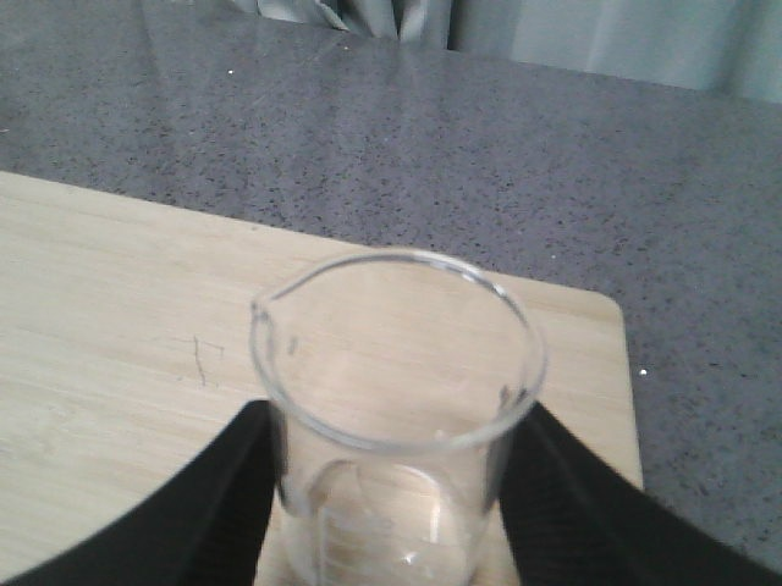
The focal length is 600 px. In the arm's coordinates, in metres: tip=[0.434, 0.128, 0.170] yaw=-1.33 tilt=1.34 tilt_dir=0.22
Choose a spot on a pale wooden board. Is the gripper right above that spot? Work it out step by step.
Pale wooden board: at (126, 293)
Where the gripper would land: (397, 472)
Error right in the image ~ -0.083 m
Error up in the image ~ 0.078 m
Image right, in the arm's axes = (cos(yaw), sin(yaw)) = (cos(-1.33), sin(-1.33)) = (0.238, -0.971)
Image up, in the arm's axes = (-sin(yaw), cos(yaw)) = (0.971, 0.238)
Move = error right * image right + error up * image up = -0.083 * (0.238, -0.971) + 0.078 * (0.971, 0.238) = (0.056, 0.099) m
Target = tip + move = (0.434, 0.128) + (0.056, 0.099) = (0.490, 0.227) m
Distance to move = sqrt(0.056**2 + 0.099**2) = 0.114 m
Lined up (within 0.02 m)? 0.114 >= 0.02, so no
